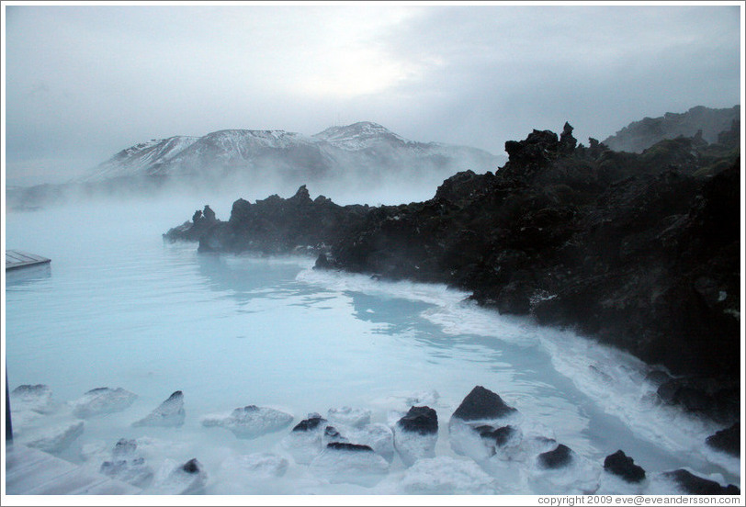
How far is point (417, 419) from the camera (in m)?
4.898
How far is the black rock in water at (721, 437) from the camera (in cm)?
428.1
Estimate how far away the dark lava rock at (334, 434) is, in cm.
473.8
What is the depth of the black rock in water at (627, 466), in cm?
403.9
